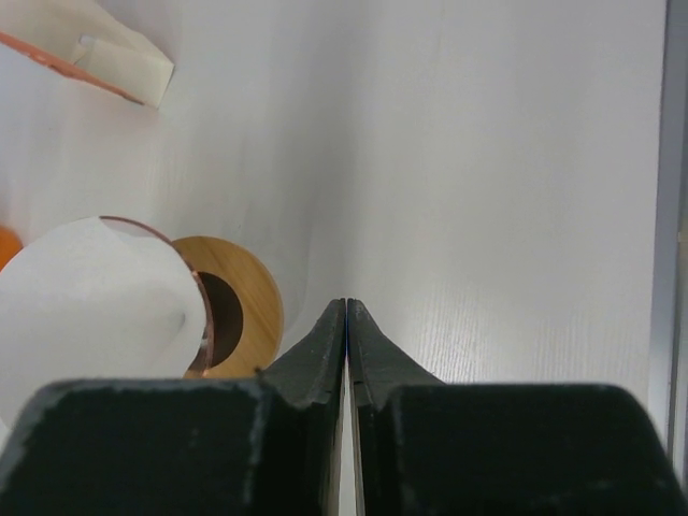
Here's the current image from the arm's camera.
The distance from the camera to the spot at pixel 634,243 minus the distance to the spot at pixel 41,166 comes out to -81 millimeters.
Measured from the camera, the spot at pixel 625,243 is 399 millimeters away.
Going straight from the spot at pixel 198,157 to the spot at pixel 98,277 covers 284 millimeters.
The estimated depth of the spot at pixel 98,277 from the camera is 203 millimeters.
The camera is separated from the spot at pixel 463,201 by 420 millimeters.
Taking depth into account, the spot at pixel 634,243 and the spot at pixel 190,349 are 406 millimeters apart.
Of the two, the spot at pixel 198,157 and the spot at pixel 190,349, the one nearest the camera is the spot at pixel 190,349.
